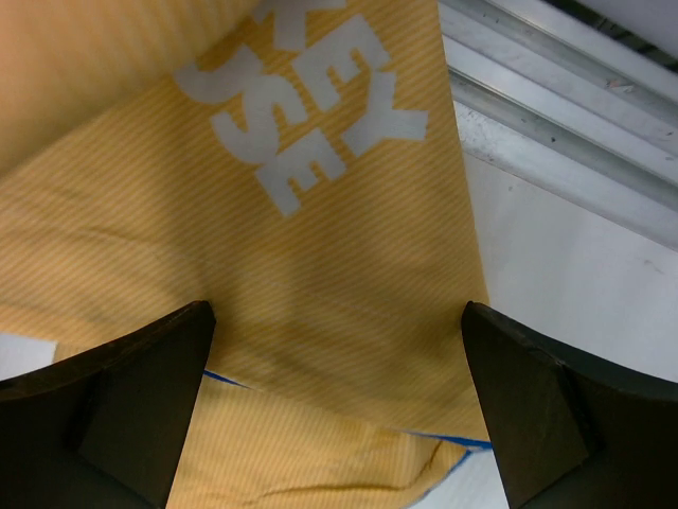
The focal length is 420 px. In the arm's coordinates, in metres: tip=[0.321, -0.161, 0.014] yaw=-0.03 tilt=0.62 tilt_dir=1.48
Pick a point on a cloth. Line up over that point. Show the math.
Cloth: pixel (281, 185)
Going straight down, the gripper lands at: (335, 311)
Offset right in the image ≈ -0.018 m
Offset up in the image ≈ 0.044 m
Image right, in the arm's axes = (cos(yaw), sin(yaw)) = (cos(-0.03), sin(-0.03)) = (1.000, -0.030)
Image up, in the arm's axes = (-sin(yaw), cos(yaw)) = (0.030, 1.000)
Move = offset right × image right + offset up × image up = -0.018 × (1.000, -0.030) + 0.044 × (0.030, 1.000) = (-0.017, 0.045) m
Goal = tip + move = (0.321, -0.161) + (-0.017, 0.045) = (0.304, -0.116) m
Distance to move = √((-0.017)² + 0.045²) = 0.048 m
Lined up before moving (within 0.02 m)? 0.048 ≥ 0.02, so no
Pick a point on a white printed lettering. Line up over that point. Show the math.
White printed lettering: pixel (331, 52)
Going straight down, the gripper lands at: (335, 311)
Offset right in the image ≈ -0.002 m
Offset up in the image ≈ 0.086 m
Image right, in the arm's axes = (cos(yaw), sin(yaw)) = (cos(-0.03), sin(-0.03)) = (1.000, -0.030)
Image up, in the arm's axes = (-sin(yaw), cos(yaw)) = (0.030, 1.000)
Move = offset right × image right + offset up × image up = -0.002 × (1.000, -0.030) + 0.086 × (0.030, 1.000) = (0.001, 0.086) m
Goal = tip + move = (0.321, -0.161) + (0.001, 0.086) = (0.322, -0.075) m
Distance to move = √(0.001² + 0.086²) = 0.086 m
Lined up before moving (within 0.02 m)? 0.086 ≥ 0.02, so no
